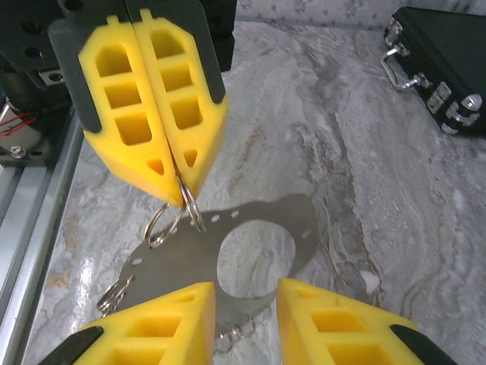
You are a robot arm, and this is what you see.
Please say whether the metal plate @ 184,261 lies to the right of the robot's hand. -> No.
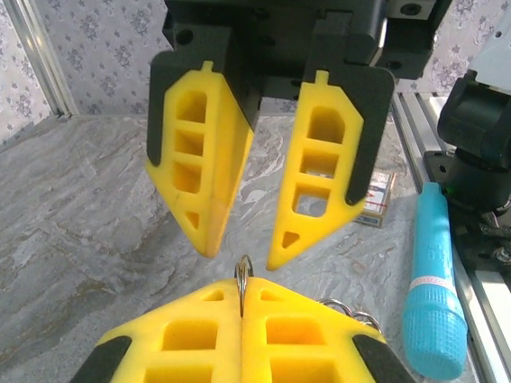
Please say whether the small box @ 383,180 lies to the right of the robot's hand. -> Yes.
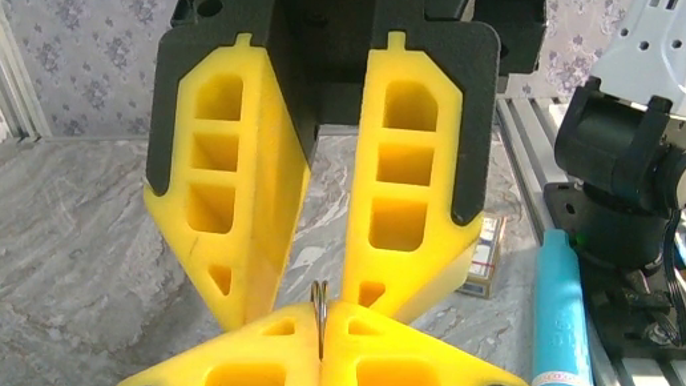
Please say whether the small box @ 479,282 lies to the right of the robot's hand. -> Yes.
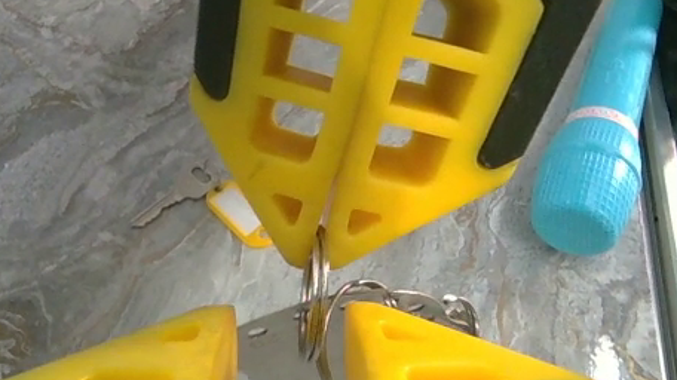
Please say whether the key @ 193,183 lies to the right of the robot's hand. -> No.
